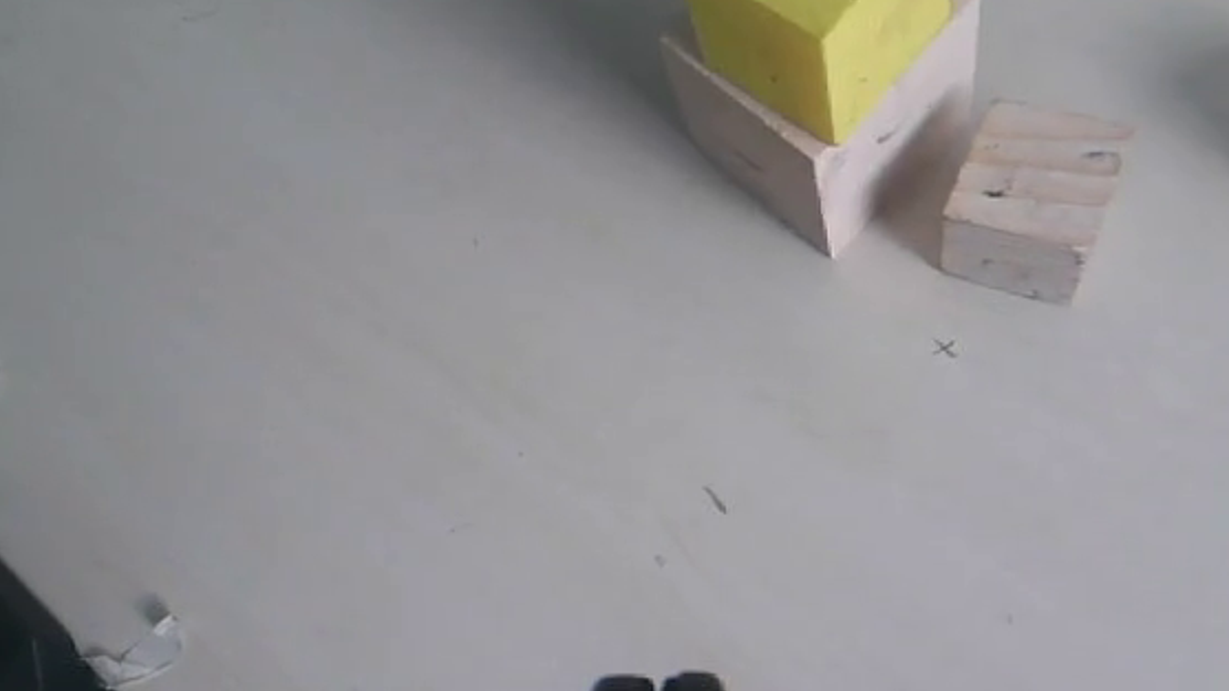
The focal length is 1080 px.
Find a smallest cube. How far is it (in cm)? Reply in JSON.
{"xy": [1038, 182], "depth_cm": 37.9}
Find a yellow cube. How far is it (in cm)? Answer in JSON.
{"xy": [817, 43], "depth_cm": 32.8}
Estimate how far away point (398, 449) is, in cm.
47.5
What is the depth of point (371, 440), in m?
0.48
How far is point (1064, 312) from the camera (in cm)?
41.6
